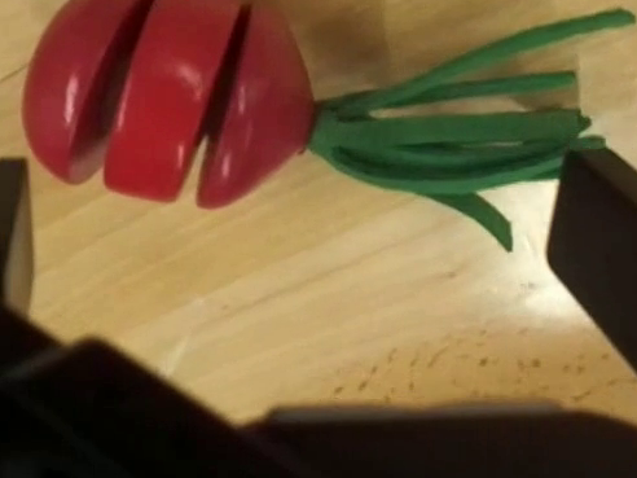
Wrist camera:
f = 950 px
Q: which one is more distant the point at [105, 70] or the point at [446, 284]
a: the point at [446, 284]
b: the point at [105, 70]
A: a: the point at [446, 284]
Q: i need the depth for the point at [61, 430]
a: 15 cm
b: 8 cm
A: b: 8 cm
Q: Could you work out the distance between the point at [324, 22] and the point at [446, 284]?
a: 8 cm
b: 4 cm
c: 2 cm
A: a: 8 cm
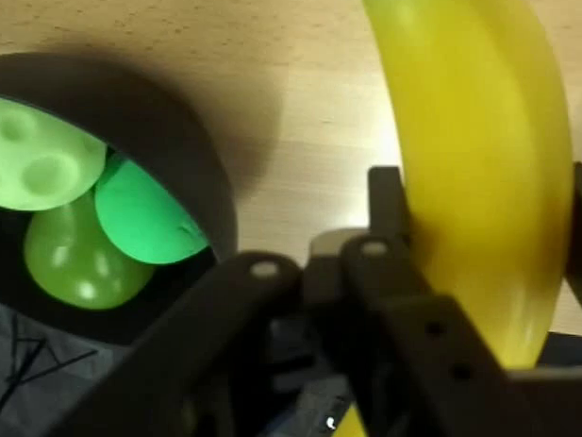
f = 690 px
Q: which one is more distant the point at [261, 185] or the point at [454, 389]
a: the point at [454, 389]
b: the point at [261, 185]
A: b: the point at [261, 185]
Q: i need the depth for the point at [171, 104]
a: 6 cm
b: 31 cm
c: 11 cm
d: 18 cm
A: b: 31 cm
Q: Could you work out the distance between the point at [298, 127] and the point at [150, 261]?
a: 17 cm
b: 10 cm
A: b: 10 cm
